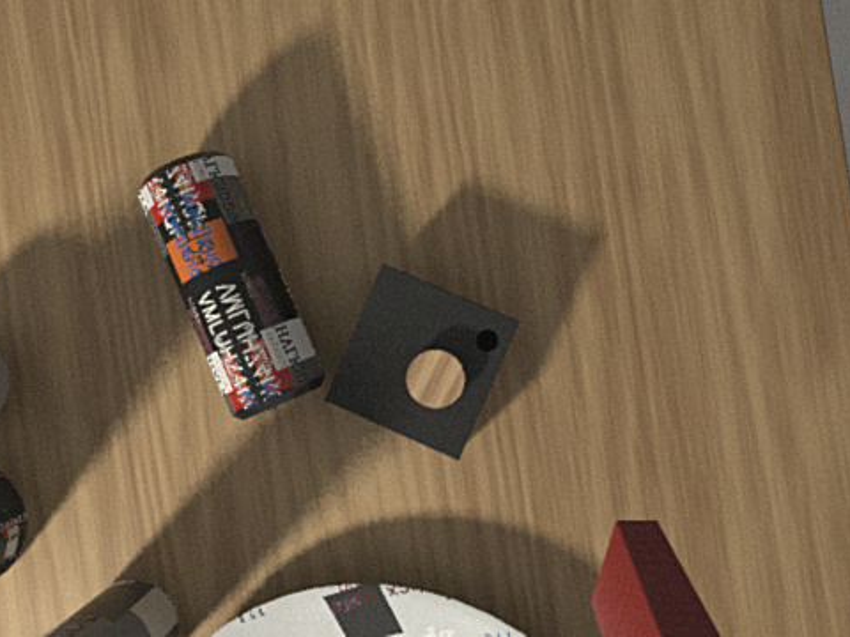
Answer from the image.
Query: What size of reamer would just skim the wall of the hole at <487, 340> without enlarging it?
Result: 0.011 m
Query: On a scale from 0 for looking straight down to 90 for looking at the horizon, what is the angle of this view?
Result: 4 degrees
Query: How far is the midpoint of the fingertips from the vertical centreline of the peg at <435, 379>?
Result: 0.012 m
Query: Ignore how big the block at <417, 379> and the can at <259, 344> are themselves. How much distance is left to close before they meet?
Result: 0.005 m
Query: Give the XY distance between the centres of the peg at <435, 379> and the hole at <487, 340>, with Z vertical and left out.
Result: 0.031 m
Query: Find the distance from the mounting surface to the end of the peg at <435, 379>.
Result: 0.009 m
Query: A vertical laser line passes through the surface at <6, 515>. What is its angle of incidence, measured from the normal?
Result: 90 degrees
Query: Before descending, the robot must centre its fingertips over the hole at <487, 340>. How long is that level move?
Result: 0.041 m
